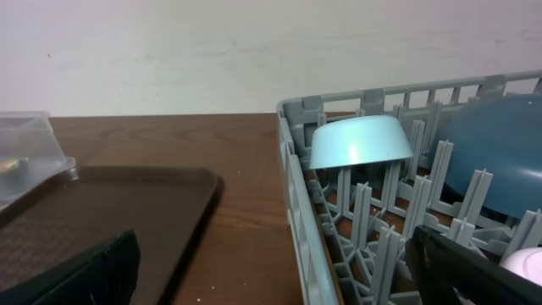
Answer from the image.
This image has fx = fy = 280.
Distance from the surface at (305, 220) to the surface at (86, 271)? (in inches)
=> 5.4 inches
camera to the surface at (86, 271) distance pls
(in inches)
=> 2.7 inches
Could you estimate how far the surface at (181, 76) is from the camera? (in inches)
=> 25.1 inches
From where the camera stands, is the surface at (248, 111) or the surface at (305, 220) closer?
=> the surface at (305, 220)
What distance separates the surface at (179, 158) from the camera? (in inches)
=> 19.8 inches
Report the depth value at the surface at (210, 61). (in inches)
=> 23.8 inches
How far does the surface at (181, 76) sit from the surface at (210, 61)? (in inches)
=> 3.4 inches
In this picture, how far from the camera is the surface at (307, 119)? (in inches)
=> 16.8 inches
